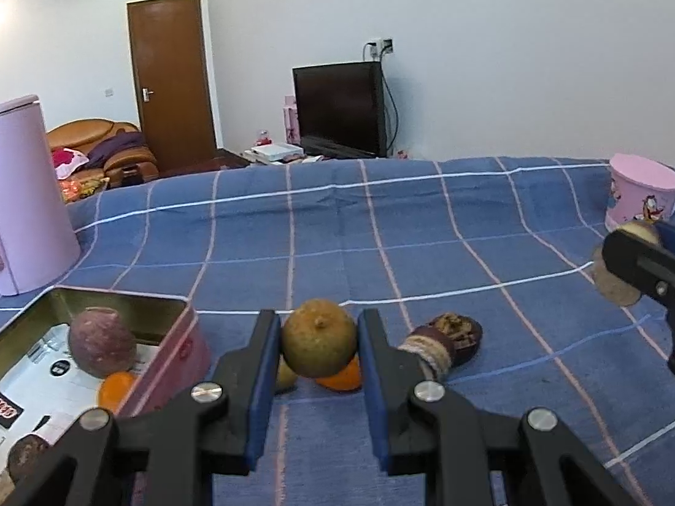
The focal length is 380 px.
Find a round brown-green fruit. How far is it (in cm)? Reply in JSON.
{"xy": [320, 331], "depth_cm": 10.9}
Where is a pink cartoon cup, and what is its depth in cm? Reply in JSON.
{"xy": [640, 187], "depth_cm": 28.8}
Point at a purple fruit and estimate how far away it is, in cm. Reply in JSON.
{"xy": [102, 345], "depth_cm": 19.8}
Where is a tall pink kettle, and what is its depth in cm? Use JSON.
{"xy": [27, 242], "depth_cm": 32.5}
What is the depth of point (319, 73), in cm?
186.2
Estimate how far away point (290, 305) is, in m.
0.293
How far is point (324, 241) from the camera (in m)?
0.385
